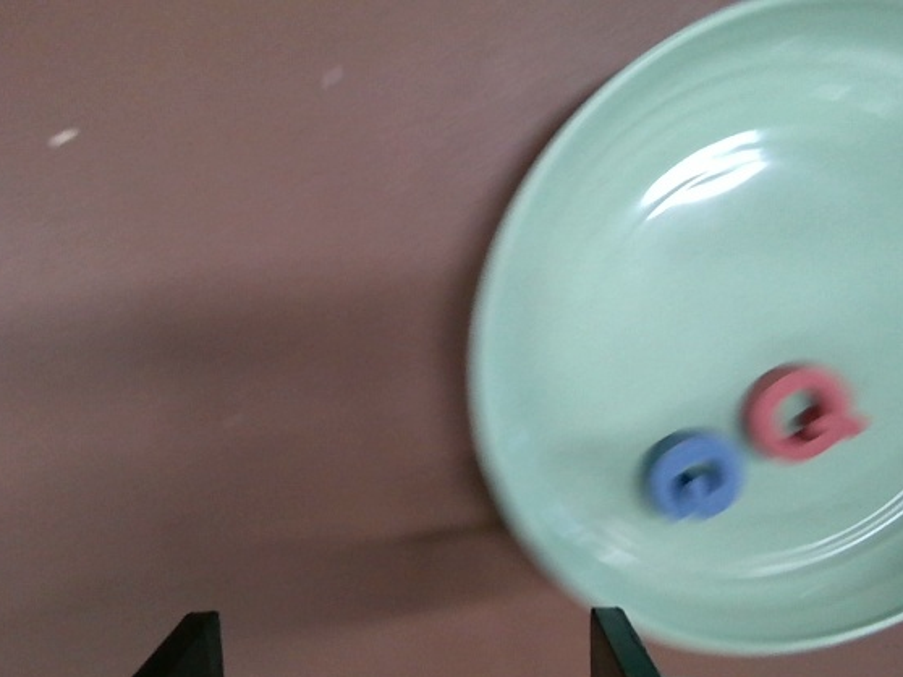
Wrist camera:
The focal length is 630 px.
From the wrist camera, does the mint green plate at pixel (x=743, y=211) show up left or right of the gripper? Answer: Right, that's it.
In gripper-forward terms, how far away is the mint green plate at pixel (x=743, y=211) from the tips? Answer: 0.041 m ahead.
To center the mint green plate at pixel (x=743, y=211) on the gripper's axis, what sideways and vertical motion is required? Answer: It's 0.103 m right and 0.111 m up in the gripper's frame.
